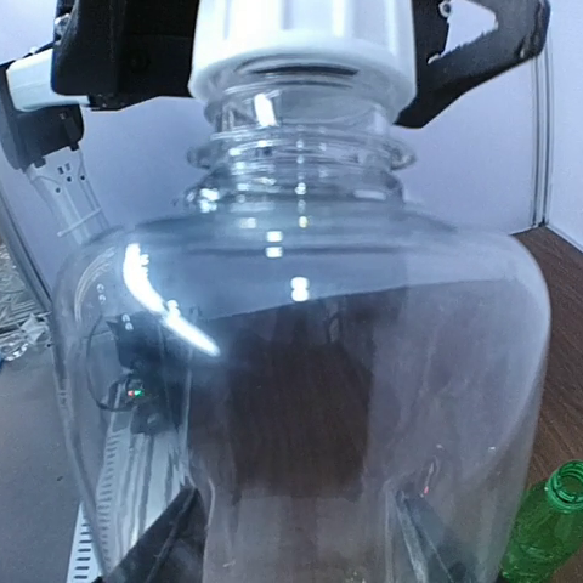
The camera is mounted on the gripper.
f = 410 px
I can touch the green bottle with my fingertips by moving 0.16m to the right, 0.12m down and 0.05m forward.
